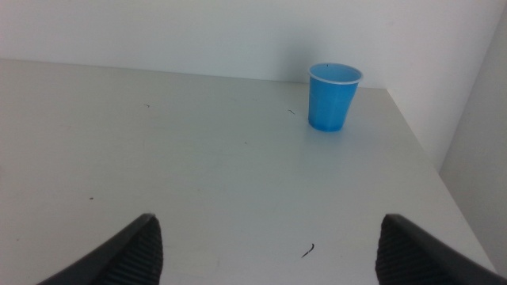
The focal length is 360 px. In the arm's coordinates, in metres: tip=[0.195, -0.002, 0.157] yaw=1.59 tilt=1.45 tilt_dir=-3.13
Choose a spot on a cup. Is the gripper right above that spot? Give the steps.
Cup: at (333, 97)
Where the gripper would land: below the image
Offset right in the image ≈ 0.098 m
Offset up in the image ≈ 0.338 m
Image right, in the arm's axes = (cos(yaw), sin(yaw)) = (cos(1.59), sin(1.59)) = (-0.019, 1.000)
Image up, in the arm's axes = (-sin(yaw), cos(yaw)) = (-1.000, -0.019)
Move = offset right · image right + offset up · image up = 0.098 · (-0.019, 1.000) + 0.338 · (-1.000, -0.019) = (-0.340, 0.092) m
Target = tip + move = (0.195, -0.002) + (-0.340, 0.092) = (-0.145, 0.090) m
Length of the move = √((-0.340)² + 0.092²) = 0.352 m
Lined up (within 0.02 m)? 0.352 ≥ 0.02, so no
